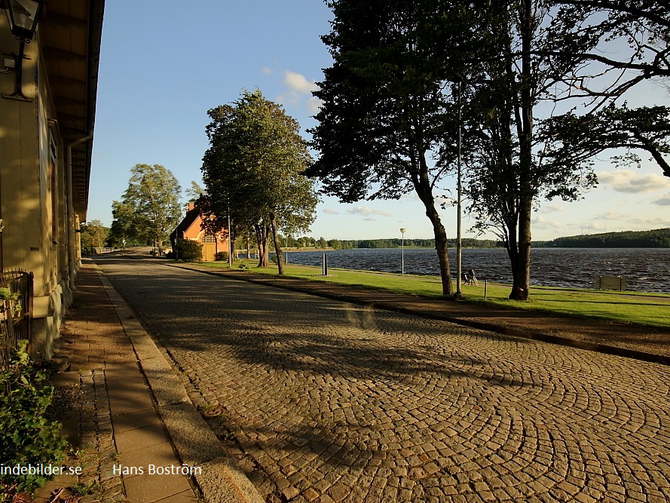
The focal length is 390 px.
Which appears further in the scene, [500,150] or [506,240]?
[506,240]

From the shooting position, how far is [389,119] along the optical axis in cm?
1435

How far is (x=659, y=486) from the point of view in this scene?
2815mm

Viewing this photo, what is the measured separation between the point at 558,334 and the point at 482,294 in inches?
372

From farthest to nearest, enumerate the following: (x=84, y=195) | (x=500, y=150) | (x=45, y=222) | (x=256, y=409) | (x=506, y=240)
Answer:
(x=84, y=195), (x=506, y=240), (x=500, y=150), (x=45, y=222), (x=256, y=409)

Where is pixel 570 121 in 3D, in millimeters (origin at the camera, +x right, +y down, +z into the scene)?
(5834, -3232, 9464)

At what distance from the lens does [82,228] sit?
8148 cm

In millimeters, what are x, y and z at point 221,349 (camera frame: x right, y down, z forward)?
(-1892, 1645, 6596)

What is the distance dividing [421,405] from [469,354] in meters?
2.44

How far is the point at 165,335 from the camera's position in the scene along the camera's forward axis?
25.4ft

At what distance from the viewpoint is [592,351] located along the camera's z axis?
6826 millimetres

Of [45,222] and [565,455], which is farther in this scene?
[45,222]

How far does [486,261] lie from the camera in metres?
73.2

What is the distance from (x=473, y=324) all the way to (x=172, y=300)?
9.10 m

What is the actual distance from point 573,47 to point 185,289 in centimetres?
1474

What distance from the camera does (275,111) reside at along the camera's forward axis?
35.6 metres

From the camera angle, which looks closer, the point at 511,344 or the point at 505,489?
the point at 505,489

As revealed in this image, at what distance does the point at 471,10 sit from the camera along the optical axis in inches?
377

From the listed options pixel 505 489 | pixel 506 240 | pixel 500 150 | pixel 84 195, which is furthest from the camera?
pixel 84 195

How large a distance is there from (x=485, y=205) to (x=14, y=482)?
1312 cm

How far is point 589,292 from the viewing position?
21.2 metres

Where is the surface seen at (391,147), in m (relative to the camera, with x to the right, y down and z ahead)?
(2.19, -4.00, 14.92)

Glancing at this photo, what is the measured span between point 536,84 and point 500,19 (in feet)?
6.46
